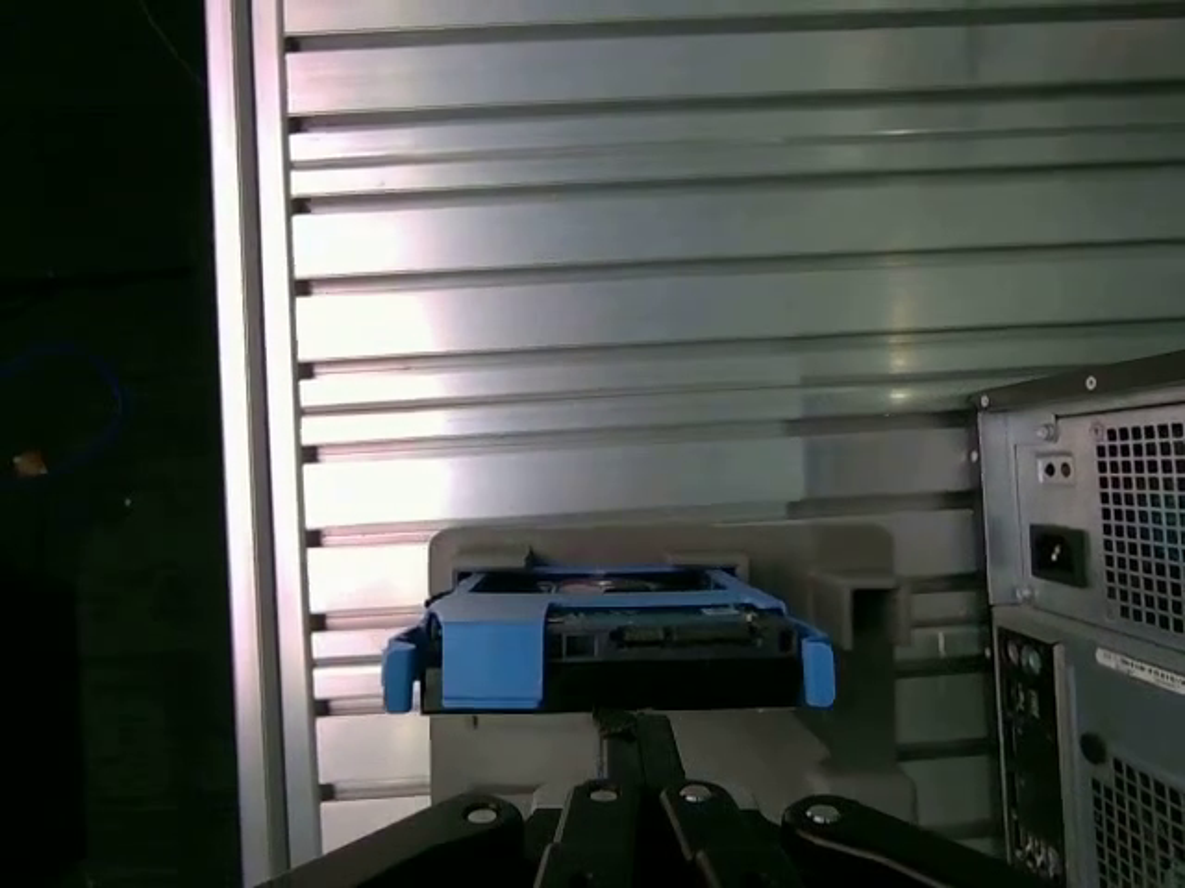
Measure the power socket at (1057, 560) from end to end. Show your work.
Actual span ≈ 2.5 cm
Endpoints: (1056, 582), (1059, 525)
Apparent span = sqrt((1059 - 1056)^2 + (582 - 525)^2) = 57 px
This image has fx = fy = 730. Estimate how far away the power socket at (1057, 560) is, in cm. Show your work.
Distance from the camera = focal length * actual span / apparent span = 730 * 2.5 / 57 = 32.0 cm
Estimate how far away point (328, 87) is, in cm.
35.1
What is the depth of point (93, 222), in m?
1.16
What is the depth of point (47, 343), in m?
1.15
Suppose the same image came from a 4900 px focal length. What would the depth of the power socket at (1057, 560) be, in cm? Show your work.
Distance from the camera = focal length * actual span / apparent span = 4900 * 2.5 / 57 = 214.9 cm
